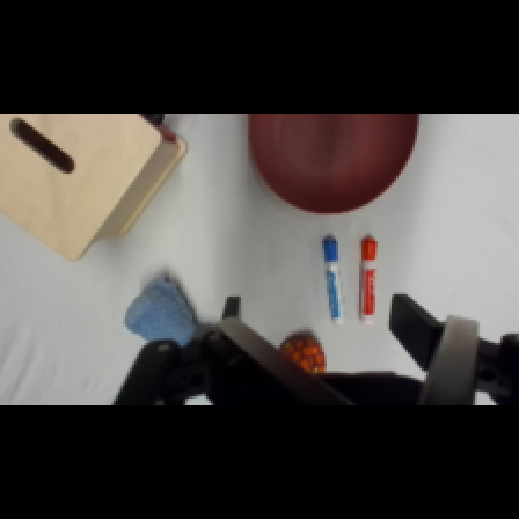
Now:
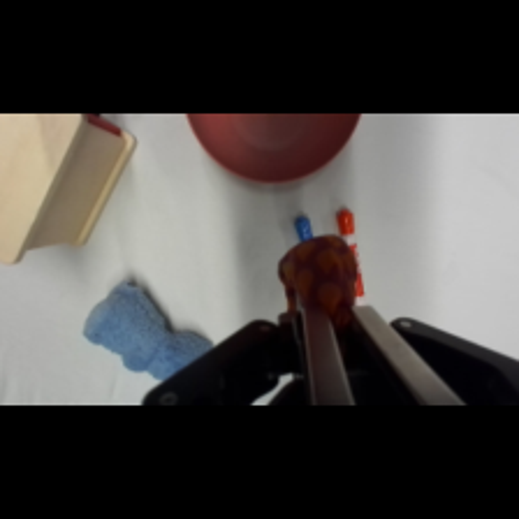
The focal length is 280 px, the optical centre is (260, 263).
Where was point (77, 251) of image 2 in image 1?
[116, 241]
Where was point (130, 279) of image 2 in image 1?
[165, 274]
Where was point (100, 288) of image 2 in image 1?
[134, 278]
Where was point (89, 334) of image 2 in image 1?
[130, 325]
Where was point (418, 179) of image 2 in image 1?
[438, 220]
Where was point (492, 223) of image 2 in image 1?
[493, 267]
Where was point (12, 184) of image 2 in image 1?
[86, 189]
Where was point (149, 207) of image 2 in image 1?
[191, 210]
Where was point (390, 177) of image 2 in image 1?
[415, 214]
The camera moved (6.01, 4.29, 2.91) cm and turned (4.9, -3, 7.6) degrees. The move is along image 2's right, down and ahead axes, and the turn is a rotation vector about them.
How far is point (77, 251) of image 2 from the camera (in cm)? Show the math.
Match in image 1: (116, 241)
Lens distortion: small
Corrected for the turn = (116, 241) rotated by (-4.9, 3, -7.6) degrees = (134, 283)
Parallax in x = 134 - 77 = 57 px
Pixels from centre = 134 - 260 = -126 px
Depth = (focal length · move right - pixels from centre · move ahead) / parallax = (280 · 6.01 - (-126) · 2.91) / 57 = (1682.8 - (-366.66)) / 57 = 2049.46 / 57 = 36.0 cm
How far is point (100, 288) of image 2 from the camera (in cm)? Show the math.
Match in image 1: (134, 278)
Lens distortion: small
Corrected for the turn = (134, 278) rotated by (-4.9, 3, -7.6) degrees = (155, 317)
Parallax in x = 155 - 100 = 55 px
Pixels from centre = 155 - 260 = -105 px
Depth = (focal length · move right - pixels from centre · move ahead) / parallax = (280 · 6.01 - (-105) · 2.91) / 55 = (1682.8 - (-305.55)) / 55 = 1988.35 / 55 = 36.2 cm
